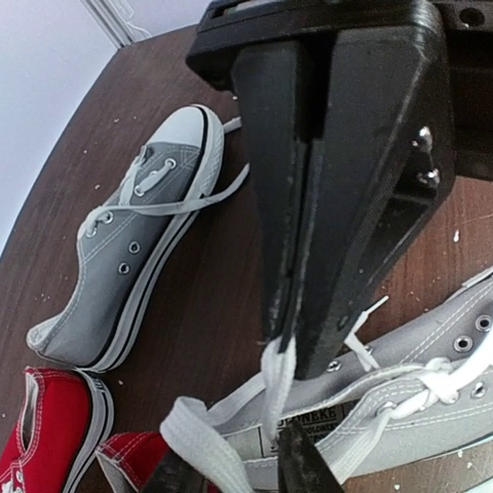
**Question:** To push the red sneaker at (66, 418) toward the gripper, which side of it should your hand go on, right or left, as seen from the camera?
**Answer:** left

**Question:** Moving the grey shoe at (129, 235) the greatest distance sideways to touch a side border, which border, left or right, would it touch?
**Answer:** right

